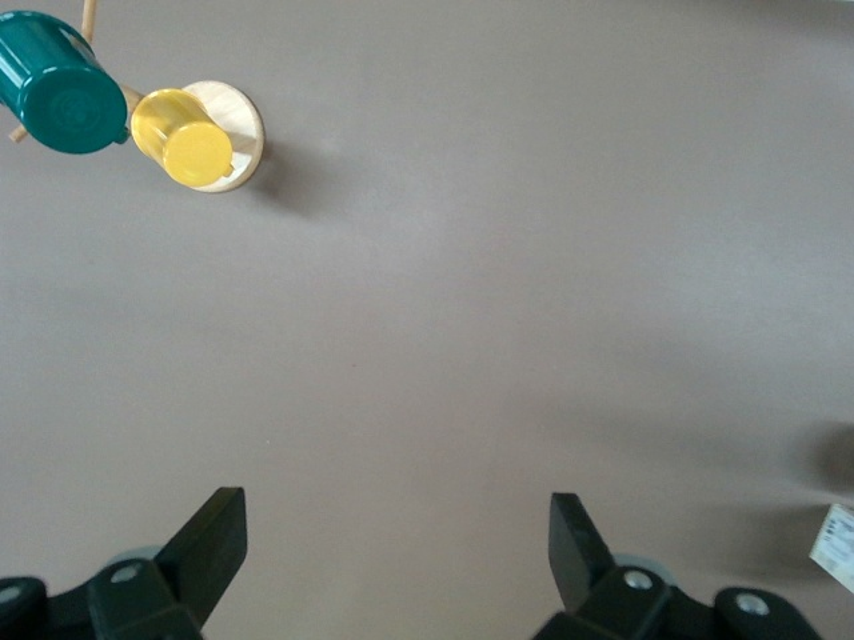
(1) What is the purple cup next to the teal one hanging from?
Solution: That cup is yellow, and it's hanging on a wooden rack.
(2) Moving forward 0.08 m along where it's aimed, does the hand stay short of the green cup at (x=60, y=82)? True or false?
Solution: true
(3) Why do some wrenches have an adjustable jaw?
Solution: So that one wrench can fit nuts and bolts of different sizes.
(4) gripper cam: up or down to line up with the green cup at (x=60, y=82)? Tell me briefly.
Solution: Go up to aim at the green cup at (x=60, y=82).
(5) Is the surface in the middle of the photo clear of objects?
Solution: Yes, it's empty there.
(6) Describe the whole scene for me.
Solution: A wooden stand holding cups is at the top left of a plain greyish surface. Two dark gripper fingers reach in from the bottom, and a pale item with printing on it is partly visible at the right edge.
